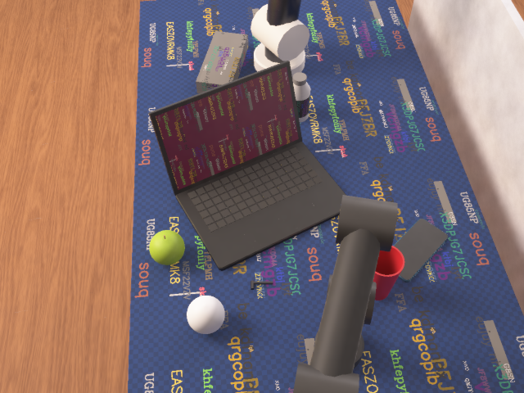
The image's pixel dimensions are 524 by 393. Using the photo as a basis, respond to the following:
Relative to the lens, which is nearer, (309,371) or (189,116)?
(309,371)

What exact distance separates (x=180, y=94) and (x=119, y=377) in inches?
34.69

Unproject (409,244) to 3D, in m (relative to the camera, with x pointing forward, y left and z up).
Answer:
(1.186, -0.289, -0.094)

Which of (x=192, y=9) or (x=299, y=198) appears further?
(x=192, y=9)

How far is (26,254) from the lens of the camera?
2067mm

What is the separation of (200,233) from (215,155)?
0.565ft

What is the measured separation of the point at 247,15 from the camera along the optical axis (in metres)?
1.655

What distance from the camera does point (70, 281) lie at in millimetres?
2002

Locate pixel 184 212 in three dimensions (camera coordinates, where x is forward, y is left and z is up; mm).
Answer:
(1240, 158, -33)

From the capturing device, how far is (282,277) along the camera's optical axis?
3.775 feet

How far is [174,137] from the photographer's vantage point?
3.939ft

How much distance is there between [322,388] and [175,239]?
544 millimetres

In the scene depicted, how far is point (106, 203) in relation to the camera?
7.215 feet

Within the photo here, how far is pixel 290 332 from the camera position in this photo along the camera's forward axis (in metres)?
1.083

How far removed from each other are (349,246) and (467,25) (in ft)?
3.015

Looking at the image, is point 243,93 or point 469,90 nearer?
point 243,93

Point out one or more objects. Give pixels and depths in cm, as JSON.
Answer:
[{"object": "ball", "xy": [205, 314], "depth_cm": 103.5}, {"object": "laptop", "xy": [244, 165], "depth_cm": 130.7}]

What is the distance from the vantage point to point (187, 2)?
66.57 inches
